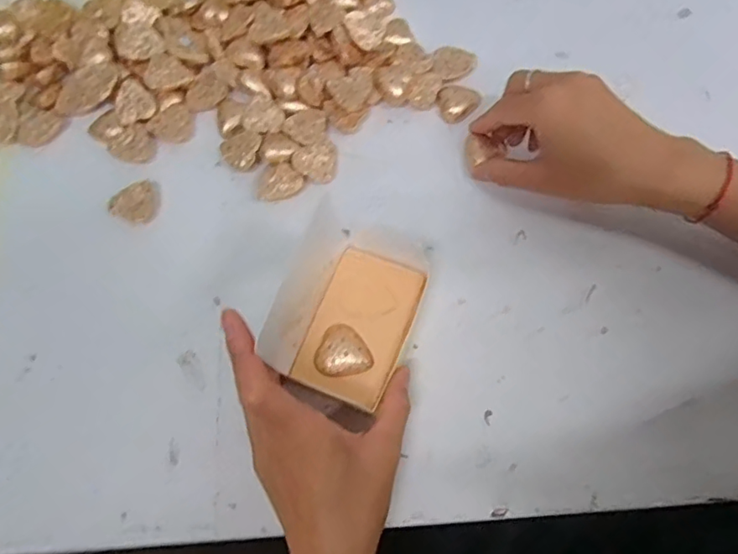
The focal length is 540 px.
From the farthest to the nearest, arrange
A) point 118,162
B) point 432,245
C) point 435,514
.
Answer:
point 118,162, point 432,245, point 435,514

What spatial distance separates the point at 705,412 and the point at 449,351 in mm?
165

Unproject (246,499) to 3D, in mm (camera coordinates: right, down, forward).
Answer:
(-77, 139, 337)

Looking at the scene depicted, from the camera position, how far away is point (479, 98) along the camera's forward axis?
0.43 metres

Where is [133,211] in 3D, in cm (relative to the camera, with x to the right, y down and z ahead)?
(-17.4, -4.9, 39.7)

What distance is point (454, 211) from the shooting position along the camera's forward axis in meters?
0.40

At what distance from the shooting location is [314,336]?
0.34m

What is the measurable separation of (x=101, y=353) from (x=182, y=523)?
13.0 centimetres

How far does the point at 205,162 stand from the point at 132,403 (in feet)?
0.61

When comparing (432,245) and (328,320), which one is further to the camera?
(432,245)

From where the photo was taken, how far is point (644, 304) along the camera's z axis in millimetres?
368

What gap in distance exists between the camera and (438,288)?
37.5cm

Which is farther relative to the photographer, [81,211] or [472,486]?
[81,211]

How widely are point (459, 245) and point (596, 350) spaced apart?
116 mm

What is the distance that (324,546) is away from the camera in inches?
11.06

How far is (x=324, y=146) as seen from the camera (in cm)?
41.0

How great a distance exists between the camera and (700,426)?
33.8 centimetres

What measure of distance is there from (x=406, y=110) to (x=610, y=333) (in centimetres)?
22.7

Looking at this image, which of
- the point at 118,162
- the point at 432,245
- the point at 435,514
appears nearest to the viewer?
the point at 435,514

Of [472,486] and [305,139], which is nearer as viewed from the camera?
[472,486]

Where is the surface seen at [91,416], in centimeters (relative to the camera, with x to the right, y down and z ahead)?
(-18.5, 9.3, 35.9)

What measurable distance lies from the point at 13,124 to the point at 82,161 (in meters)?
0.07

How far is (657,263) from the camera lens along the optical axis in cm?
37.4
